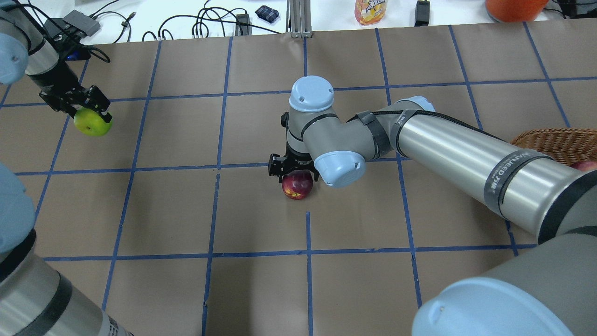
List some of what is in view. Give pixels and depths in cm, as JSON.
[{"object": "dark blue checkered pouch", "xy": [270, 15], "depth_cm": 120.9}, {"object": "black power adapter", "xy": [246, 30], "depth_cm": 116.1}]
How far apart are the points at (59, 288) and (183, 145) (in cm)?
60.6
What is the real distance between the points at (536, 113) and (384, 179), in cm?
47.6
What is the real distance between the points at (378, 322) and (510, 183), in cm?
50.1
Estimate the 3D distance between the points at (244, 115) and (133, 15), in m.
0.74
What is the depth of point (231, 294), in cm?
75.5
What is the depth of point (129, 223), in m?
0.84
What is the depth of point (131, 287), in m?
0.77
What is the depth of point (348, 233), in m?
0.80
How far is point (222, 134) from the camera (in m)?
0.94
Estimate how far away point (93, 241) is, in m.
0.83
